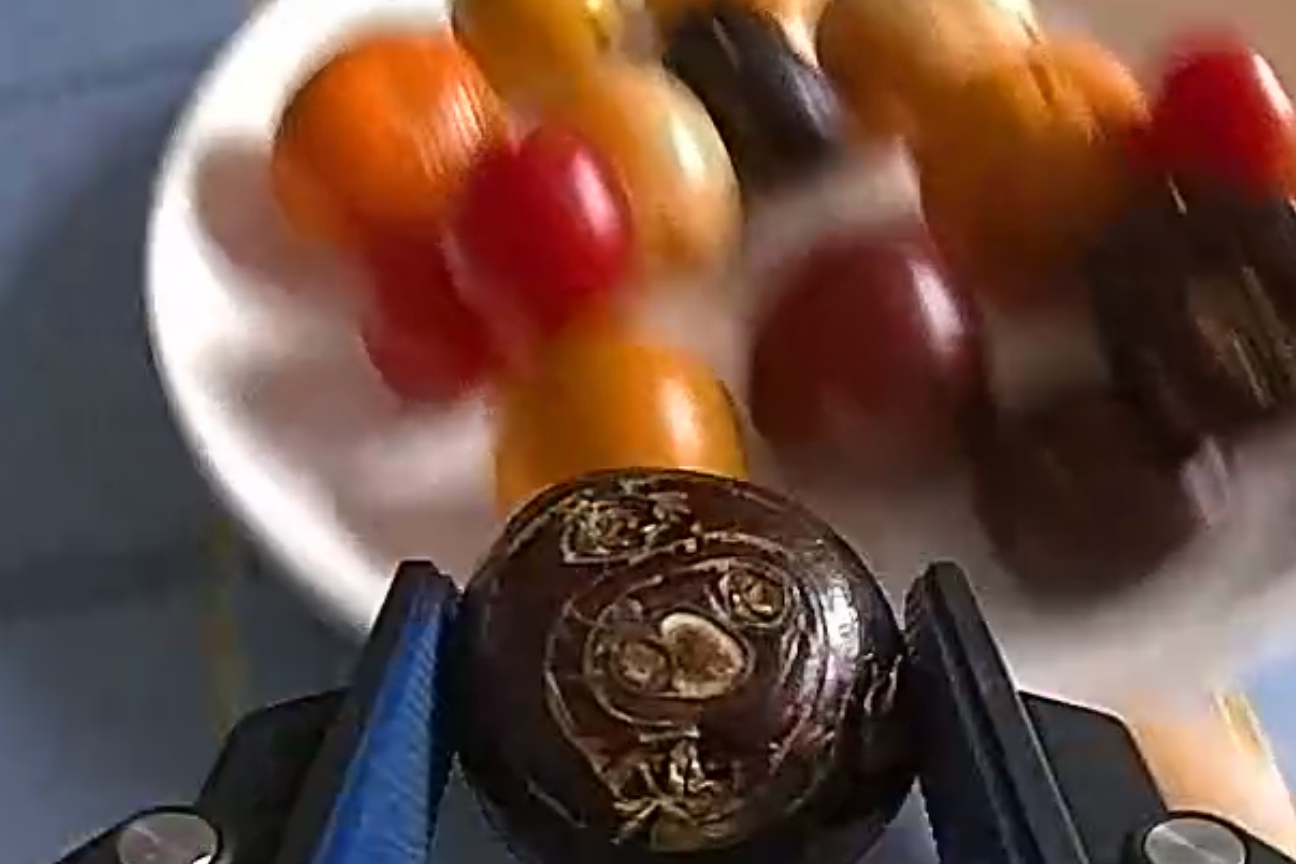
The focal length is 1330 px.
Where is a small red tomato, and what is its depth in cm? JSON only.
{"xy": [542, 220], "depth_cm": 20.2}
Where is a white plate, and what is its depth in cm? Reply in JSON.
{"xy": [351, 482], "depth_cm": 21.5}
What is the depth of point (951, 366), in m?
0.20
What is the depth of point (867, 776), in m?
0.10
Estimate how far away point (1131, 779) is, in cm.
8.6
